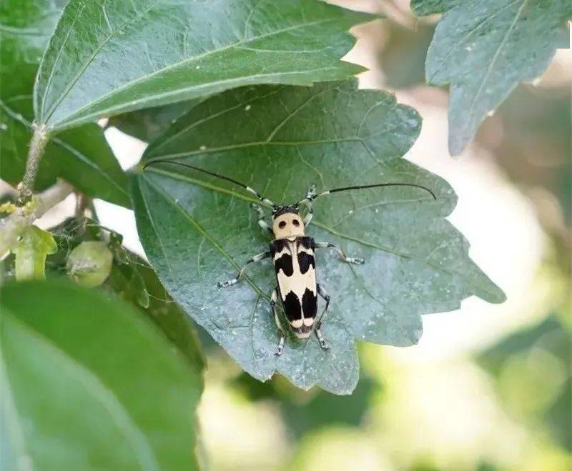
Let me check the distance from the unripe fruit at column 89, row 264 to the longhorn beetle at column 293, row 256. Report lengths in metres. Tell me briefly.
About 0.029m.
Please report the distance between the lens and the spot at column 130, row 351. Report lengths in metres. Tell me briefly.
Roughly 0.109m.
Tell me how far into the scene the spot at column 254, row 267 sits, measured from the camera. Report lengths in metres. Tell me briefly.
Roughly 0.147m.
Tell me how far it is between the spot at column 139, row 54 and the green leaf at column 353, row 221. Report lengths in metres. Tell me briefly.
roughly 0.037m
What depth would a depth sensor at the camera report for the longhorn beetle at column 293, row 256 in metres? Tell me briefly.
Roughly 0.149m.
